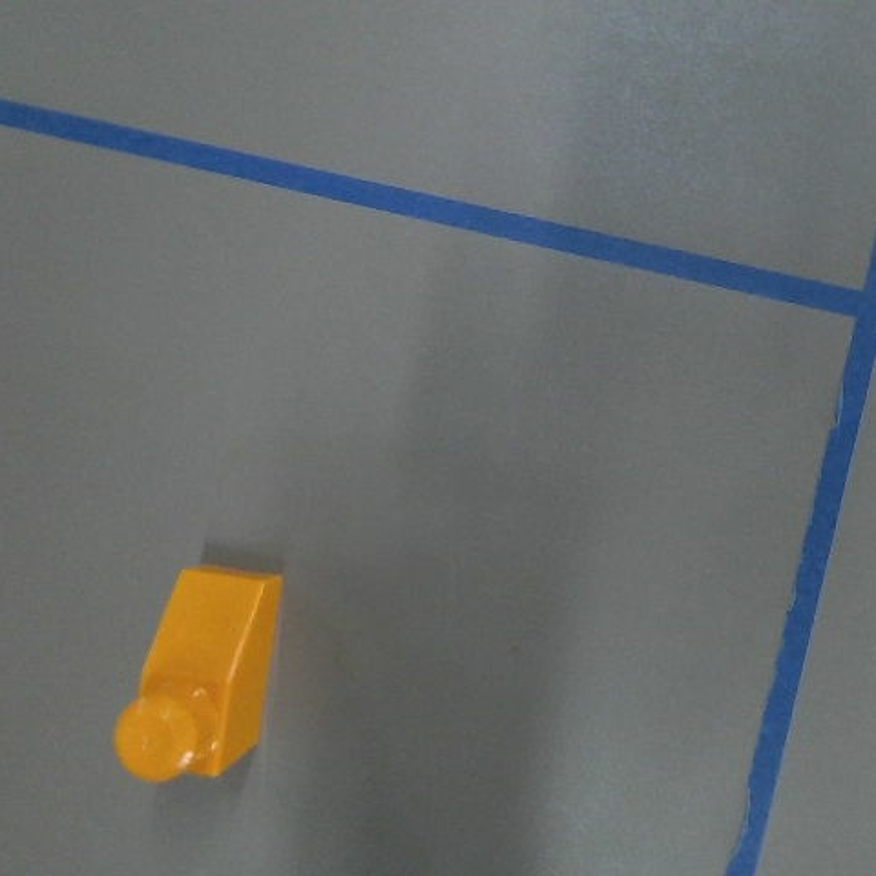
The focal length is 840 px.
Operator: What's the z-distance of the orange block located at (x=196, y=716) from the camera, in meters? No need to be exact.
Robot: 0.27 meters
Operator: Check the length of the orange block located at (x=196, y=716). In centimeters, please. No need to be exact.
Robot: 7 centimeters
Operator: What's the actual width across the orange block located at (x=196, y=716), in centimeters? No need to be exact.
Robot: 4 centimeters
